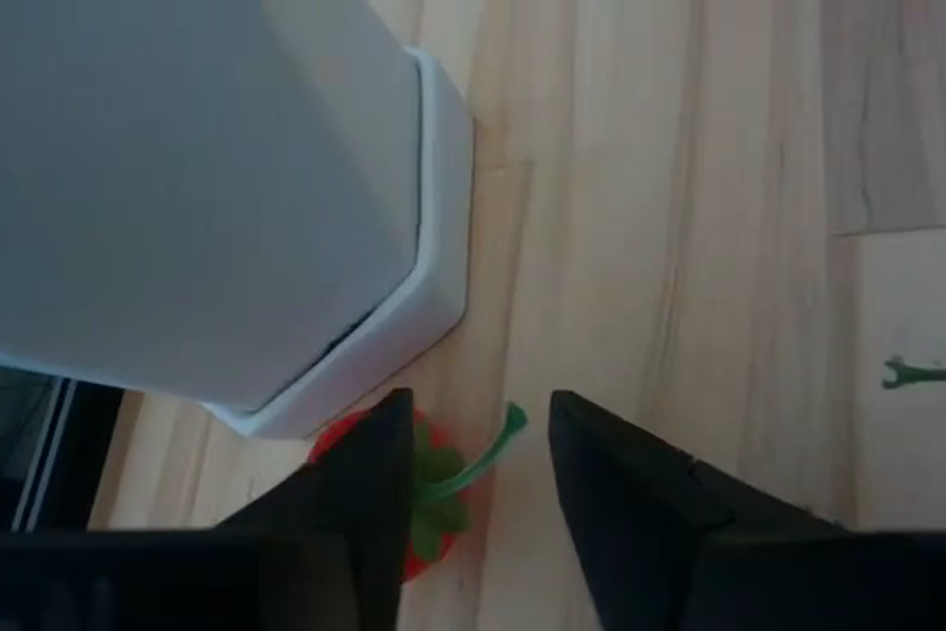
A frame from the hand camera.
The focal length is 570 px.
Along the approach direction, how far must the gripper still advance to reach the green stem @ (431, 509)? 1.1 cm
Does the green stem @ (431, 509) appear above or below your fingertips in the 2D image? below
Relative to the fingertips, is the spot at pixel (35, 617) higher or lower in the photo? lower
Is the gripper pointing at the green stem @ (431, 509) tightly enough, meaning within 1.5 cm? no
